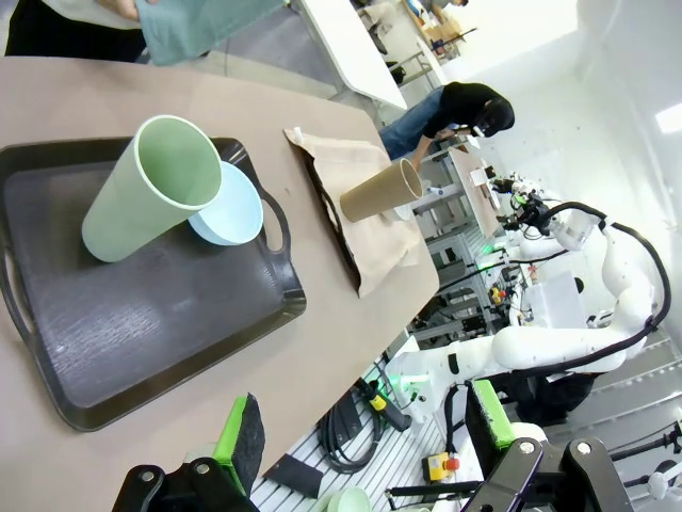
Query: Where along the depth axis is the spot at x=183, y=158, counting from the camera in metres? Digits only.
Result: 0.325
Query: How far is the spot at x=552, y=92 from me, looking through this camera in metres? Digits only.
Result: 3.531
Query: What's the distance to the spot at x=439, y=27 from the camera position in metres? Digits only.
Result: 3.708
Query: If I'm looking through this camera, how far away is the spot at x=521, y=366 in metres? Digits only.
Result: 0.885
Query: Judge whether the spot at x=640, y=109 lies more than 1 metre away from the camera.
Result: Yes.
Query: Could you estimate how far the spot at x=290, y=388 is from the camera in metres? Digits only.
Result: 0.528
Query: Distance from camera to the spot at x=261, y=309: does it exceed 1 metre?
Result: No.
